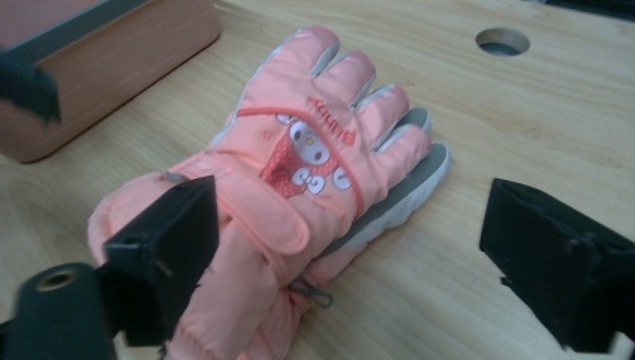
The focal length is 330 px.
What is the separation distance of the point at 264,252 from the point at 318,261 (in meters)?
0.05

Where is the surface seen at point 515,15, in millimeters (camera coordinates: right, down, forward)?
(213, -176, 343)

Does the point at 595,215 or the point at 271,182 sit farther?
the point at 595,215

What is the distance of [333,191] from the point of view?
0.535ft

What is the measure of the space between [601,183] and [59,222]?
397 mm

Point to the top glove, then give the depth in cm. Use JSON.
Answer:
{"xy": [300, 170], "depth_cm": 16.6}

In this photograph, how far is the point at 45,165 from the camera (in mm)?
286

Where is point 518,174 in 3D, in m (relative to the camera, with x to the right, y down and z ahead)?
(0.146, -0.004, 0.232)

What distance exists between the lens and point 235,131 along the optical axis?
0.17 meters

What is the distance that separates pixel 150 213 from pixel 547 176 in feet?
0.84

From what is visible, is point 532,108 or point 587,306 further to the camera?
point 532,108

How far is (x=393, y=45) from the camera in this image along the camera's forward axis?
335 millimetres

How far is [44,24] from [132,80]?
175 millimetres

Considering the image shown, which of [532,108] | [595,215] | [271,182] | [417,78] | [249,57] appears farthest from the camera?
[249,57]

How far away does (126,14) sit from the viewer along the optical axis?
0.917 ft

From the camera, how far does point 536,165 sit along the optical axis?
23.5 cm

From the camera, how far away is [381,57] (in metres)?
0.33

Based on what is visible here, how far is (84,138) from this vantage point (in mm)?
302
